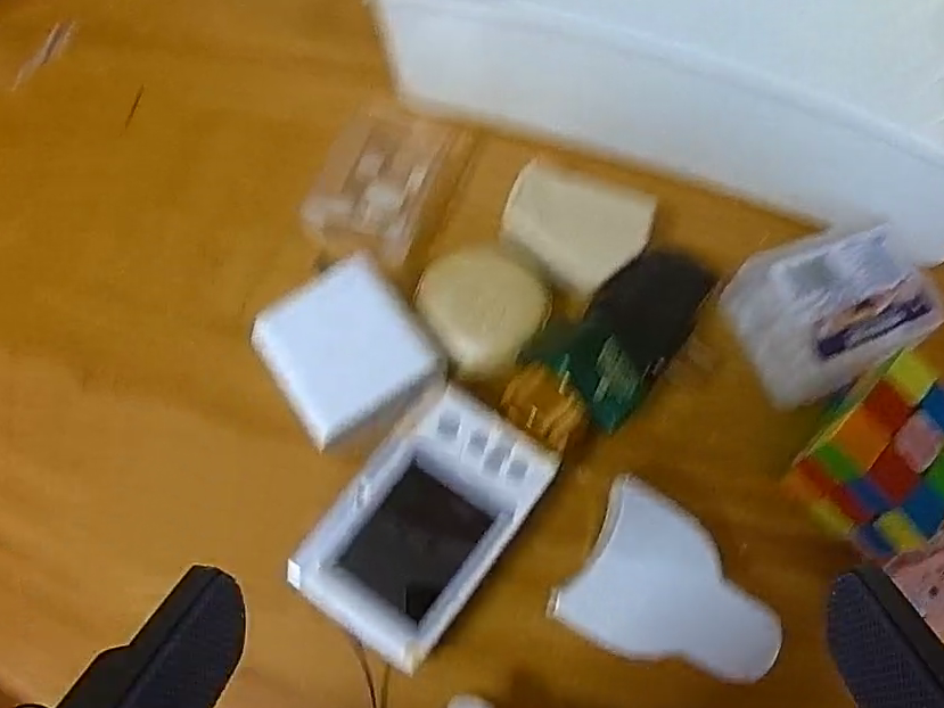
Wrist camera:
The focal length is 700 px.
Prompt: Which of the green bottle located at (585, 376) or the colour cube located at (891, 452) would come nearer the other if slid rightward in the camera's view?
Response: the green bottle

Prompt: If your gaze crosses the photo side to side and lands on the green bottle located at (585, 376) earlier than the colour cube located at (891, 452), which edge is it heading toward, left or right?
Response: right

